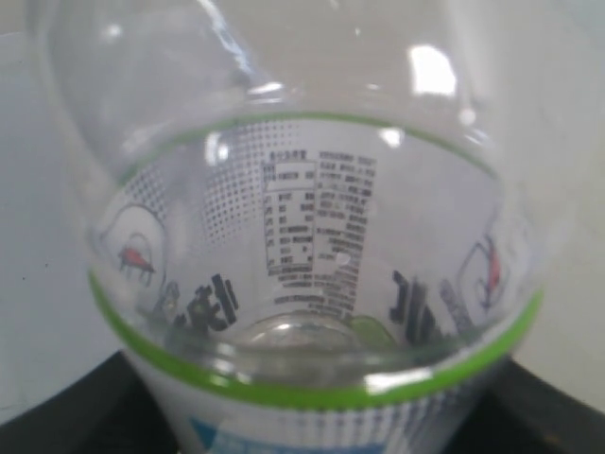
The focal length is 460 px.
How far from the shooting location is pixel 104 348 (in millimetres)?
220

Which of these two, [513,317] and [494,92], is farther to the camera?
[494,92]

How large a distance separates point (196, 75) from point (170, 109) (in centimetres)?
3.5

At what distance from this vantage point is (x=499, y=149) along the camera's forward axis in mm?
314

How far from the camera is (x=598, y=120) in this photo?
0.346m

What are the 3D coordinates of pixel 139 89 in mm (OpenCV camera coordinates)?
(-112, -82, 324)

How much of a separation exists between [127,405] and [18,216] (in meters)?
0.233

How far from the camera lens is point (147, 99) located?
32.1 cm

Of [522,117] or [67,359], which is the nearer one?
[67,359]

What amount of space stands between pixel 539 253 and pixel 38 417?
0.264 metres

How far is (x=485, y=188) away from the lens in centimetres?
28.9

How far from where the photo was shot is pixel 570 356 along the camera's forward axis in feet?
0.746

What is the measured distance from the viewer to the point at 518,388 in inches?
2.76

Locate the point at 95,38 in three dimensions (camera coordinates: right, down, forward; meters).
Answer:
(-0.147, -0.121, 0.336)

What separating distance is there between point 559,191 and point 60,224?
0.977ft

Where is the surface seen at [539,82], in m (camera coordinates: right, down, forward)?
(0.179, -0.094, 0.354)

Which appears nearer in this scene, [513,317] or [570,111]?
[513,317]

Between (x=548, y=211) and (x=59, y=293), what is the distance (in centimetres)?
27.9

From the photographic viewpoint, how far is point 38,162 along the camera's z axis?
0.284 m

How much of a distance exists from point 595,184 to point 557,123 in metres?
0.055

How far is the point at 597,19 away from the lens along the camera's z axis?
0.423 m
